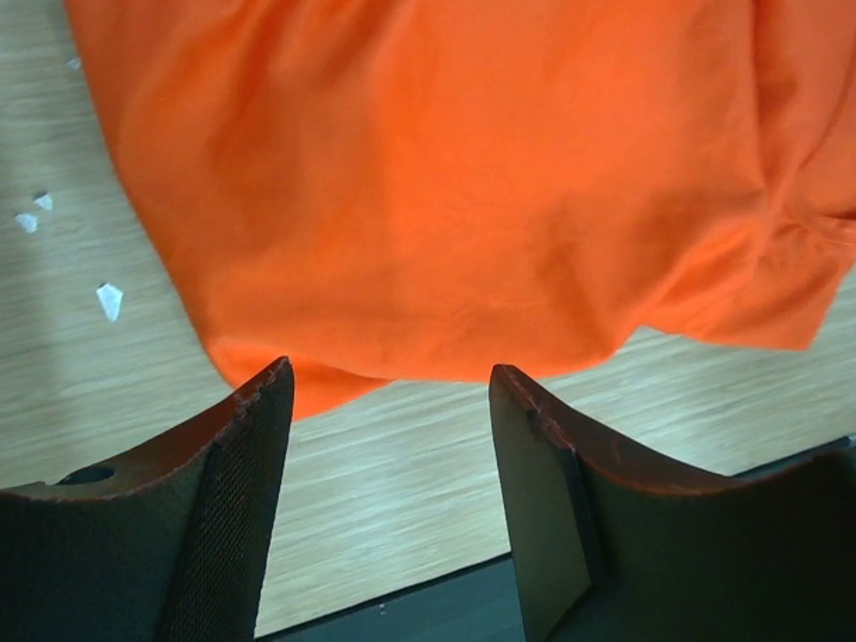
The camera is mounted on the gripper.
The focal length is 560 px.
Q1. How much more forward travel do the fingers need to be level with the orange cloth at column 396, row 171?
A1. 10.6cm

